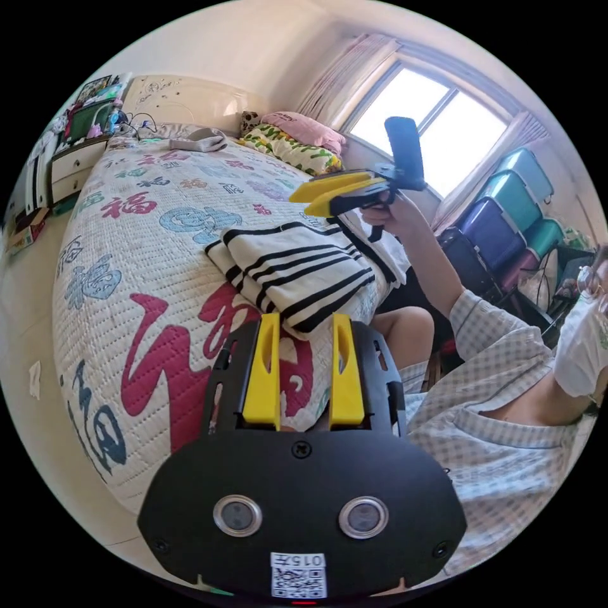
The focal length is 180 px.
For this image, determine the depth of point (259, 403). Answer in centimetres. 6.6
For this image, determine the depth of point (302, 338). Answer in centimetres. 20.1
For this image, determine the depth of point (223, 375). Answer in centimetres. 7.6
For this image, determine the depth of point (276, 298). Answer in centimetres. 18.8
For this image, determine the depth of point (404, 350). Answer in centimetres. 49.3
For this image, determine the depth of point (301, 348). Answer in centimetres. 19.5
